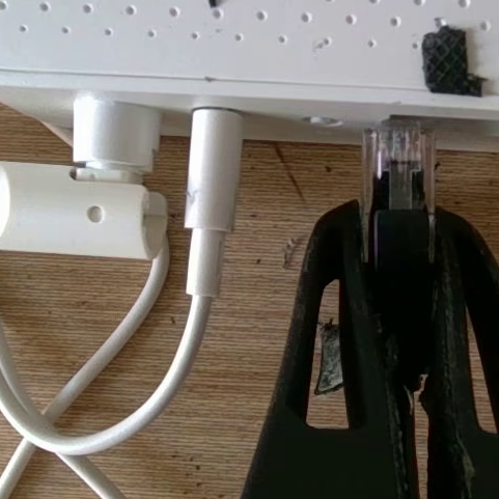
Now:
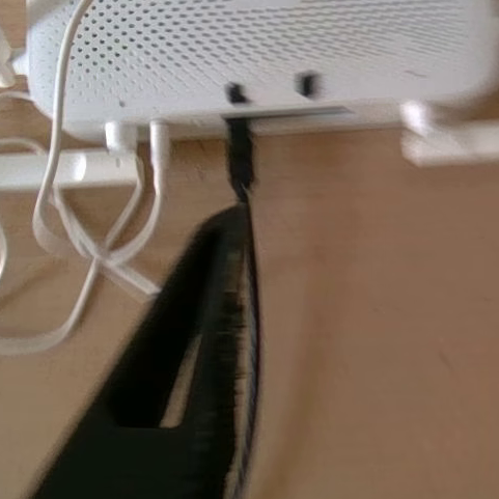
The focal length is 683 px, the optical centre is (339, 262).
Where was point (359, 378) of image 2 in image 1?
out of view
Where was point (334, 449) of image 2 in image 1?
out of view
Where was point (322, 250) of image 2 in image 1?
out of view
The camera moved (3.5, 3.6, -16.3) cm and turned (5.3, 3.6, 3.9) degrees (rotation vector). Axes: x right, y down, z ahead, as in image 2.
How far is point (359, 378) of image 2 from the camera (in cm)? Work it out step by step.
In image 1: out of view, so can't triangulate
Depth ≈ 29.3 cm
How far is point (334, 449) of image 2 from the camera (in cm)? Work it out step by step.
In image 1: out of view, so can't triangulate
Depth ≈ 28.7 cm
